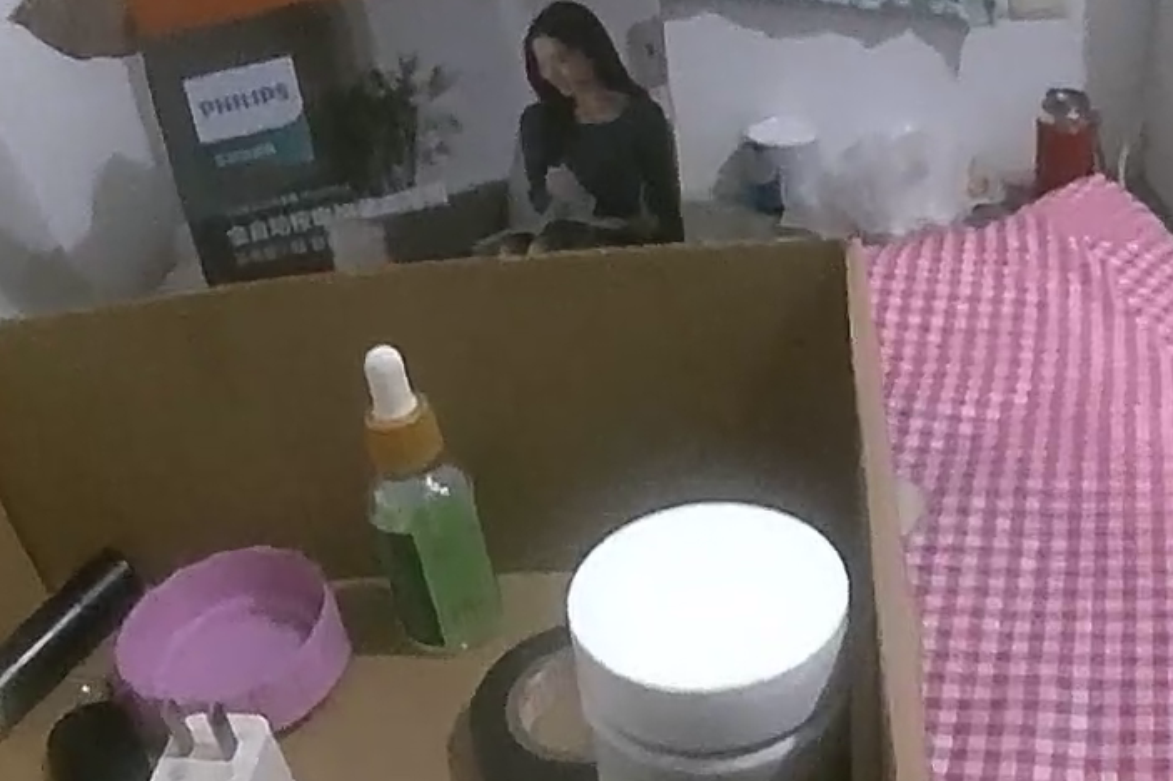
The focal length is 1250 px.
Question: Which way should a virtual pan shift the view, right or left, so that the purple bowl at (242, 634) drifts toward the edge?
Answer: Right.

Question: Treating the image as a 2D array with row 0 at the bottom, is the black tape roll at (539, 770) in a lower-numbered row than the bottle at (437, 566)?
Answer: Yes.

